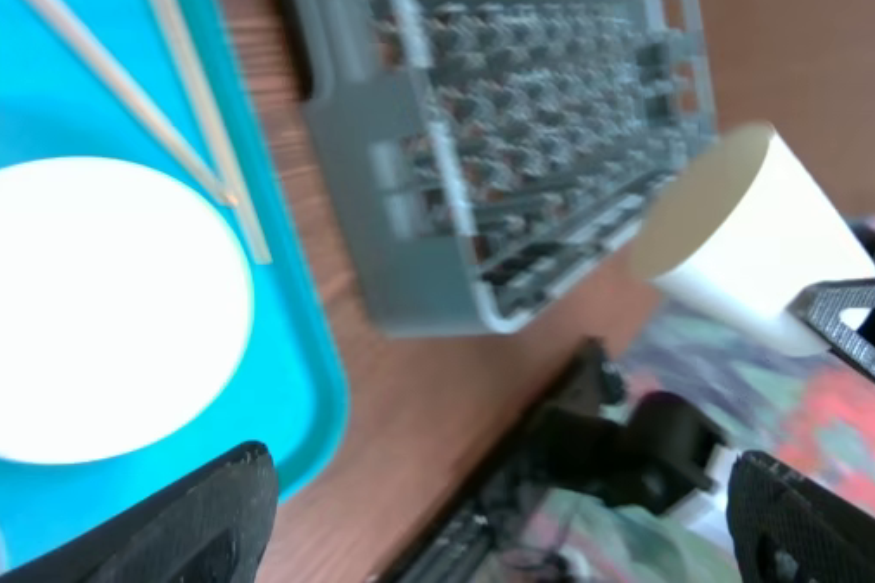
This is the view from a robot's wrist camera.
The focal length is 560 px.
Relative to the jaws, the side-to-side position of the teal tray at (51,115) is 20.4 centimetres left.
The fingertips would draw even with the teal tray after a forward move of 18.4 centimetres.
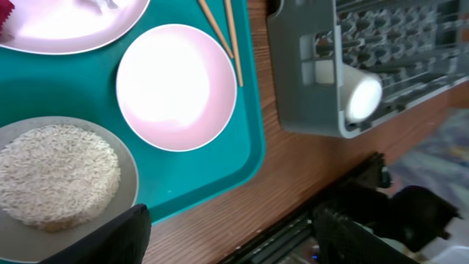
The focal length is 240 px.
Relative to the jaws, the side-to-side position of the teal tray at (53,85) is 16.4 centimetres left.
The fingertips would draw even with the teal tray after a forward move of 13.9 centimetres.
